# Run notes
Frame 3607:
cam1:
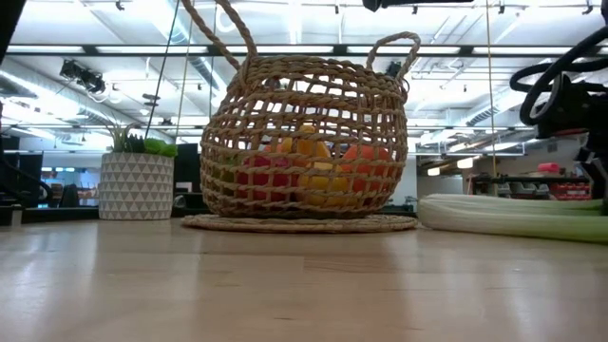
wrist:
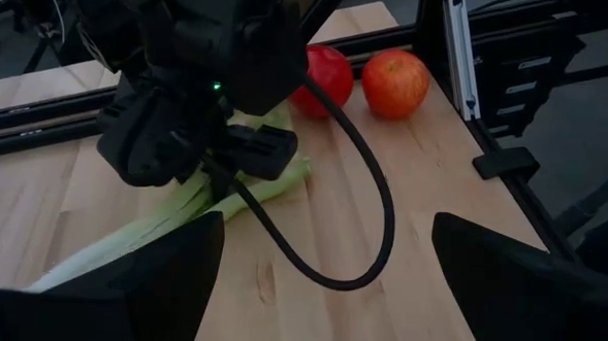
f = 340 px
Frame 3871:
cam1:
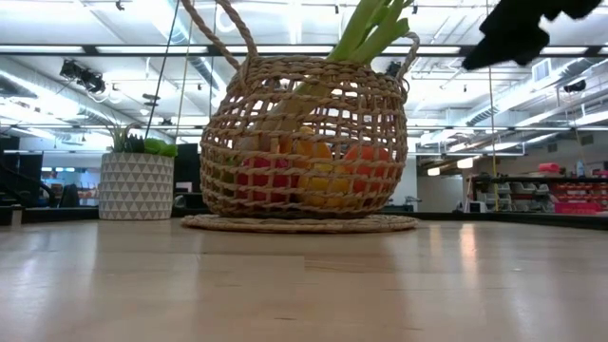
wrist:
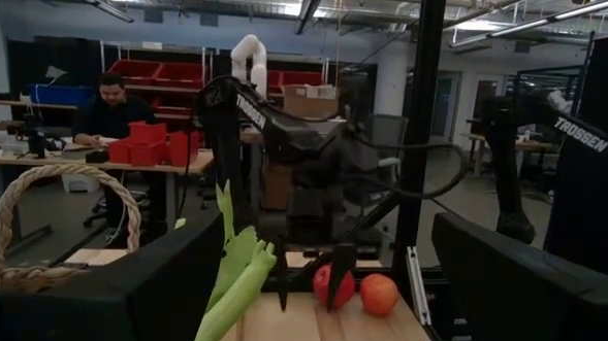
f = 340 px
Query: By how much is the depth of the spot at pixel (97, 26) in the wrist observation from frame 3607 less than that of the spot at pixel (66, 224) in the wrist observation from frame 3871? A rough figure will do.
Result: 104 inches
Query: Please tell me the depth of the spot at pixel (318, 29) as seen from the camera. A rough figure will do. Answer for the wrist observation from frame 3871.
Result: 202 inches
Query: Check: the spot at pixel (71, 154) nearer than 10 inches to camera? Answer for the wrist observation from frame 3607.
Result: nope
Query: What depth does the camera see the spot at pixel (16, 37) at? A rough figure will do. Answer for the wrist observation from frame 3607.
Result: 95 inches
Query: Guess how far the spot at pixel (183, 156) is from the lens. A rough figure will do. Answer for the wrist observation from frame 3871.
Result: 86 inches
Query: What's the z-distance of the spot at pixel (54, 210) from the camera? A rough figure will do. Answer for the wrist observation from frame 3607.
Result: 15 inches
